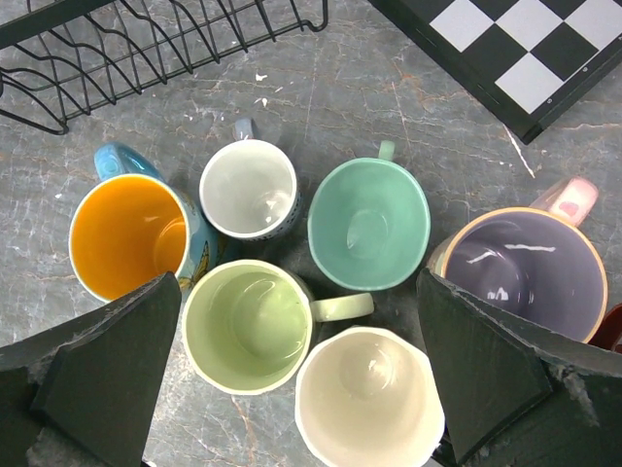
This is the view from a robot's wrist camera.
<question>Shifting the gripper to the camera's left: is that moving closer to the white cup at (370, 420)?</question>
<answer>no</answer>
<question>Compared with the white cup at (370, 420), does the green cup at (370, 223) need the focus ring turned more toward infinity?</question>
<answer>yes</answer>
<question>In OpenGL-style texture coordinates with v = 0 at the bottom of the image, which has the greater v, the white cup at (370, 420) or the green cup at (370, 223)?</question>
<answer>the green cup</answer>
